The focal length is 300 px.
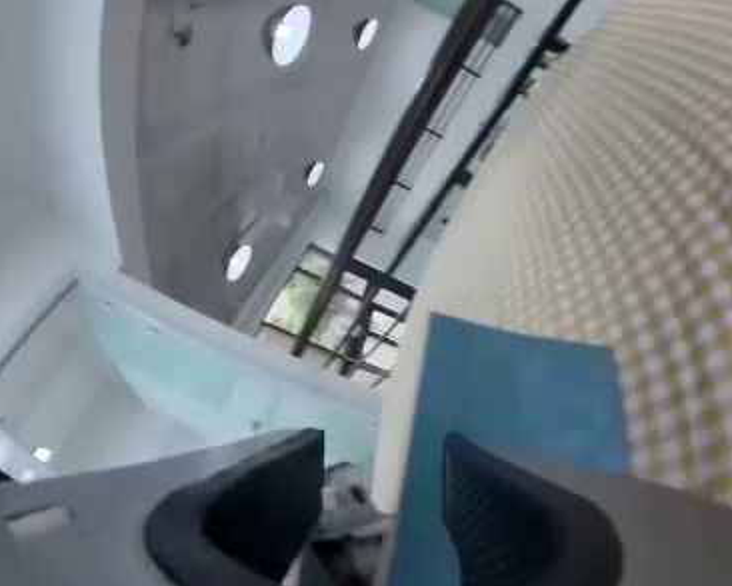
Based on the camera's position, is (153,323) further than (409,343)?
Yes

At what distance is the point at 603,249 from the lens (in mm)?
240

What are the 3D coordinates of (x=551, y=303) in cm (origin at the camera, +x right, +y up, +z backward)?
(19.3, -1.1, -28.3)

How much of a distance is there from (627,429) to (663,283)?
112 mm

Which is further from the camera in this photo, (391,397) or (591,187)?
(391,397)

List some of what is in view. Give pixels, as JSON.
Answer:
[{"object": "blue cover", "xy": [515, 393]}]

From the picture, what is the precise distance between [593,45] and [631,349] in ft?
1.795

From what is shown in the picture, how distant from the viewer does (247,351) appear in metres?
1.690

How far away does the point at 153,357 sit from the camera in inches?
61.24

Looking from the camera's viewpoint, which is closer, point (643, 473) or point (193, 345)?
point (643, 473)

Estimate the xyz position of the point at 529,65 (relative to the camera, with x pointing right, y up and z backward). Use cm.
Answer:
(43.9, 62.6, -63.5)

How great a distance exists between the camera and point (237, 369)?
1.708m

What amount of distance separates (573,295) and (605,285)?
0.037 meters

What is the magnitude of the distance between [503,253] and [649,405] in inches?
11.81

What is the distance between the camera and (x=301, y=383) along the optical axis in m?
1.761

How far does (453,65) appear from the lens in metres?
0.683

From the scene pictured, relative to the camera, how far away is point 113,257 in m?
1.569

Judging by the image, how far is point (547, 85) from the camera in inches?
18.65
